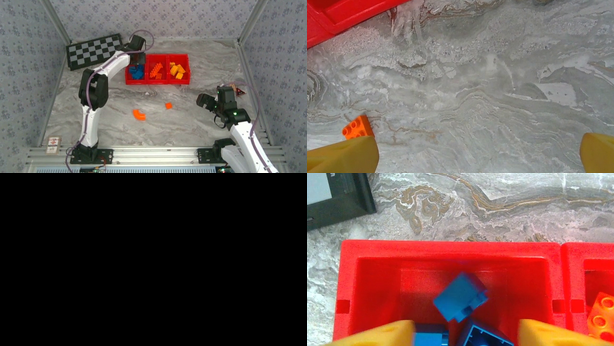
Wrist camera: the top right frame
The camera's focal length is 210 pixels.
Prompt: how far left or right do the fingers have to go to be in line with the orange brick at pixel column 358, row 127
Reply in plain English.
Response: Taken left-right from the claw, the orange brick at pixel column 358, row 127 is located 14.1 cm left.

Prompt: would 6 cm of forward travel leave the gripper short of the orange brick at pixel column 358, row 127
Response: yes

